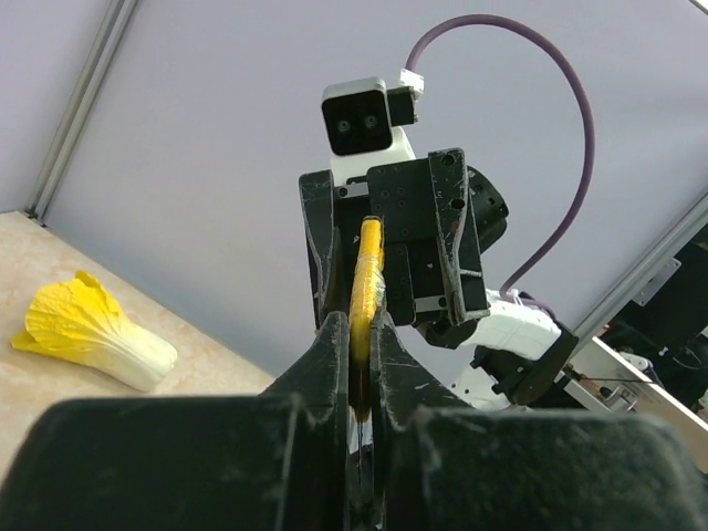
Operator: Depth to point 367,21, please. (in cm)
Robot: 73.4 cm.
Operator: If you stretched a string from point 363,51 straight to point 545,169, how long would it be? (in cm)
Robot: 38.7 cm.
Operator: Distance of point 175,47 from the lens? (in cm)
Robot: 77.1 cm.
Operator: Where along the depth axis is point 545,169, counting from the camera? (in cm)
Robot: 77.9 cm.
Operator: What is the distance between the camera and point 363,51? (in cm)
Robot: 74.7 cm.
Operator: I'm checking: point 101,134 further than 40 cm from the camera?
Robot: Yes.
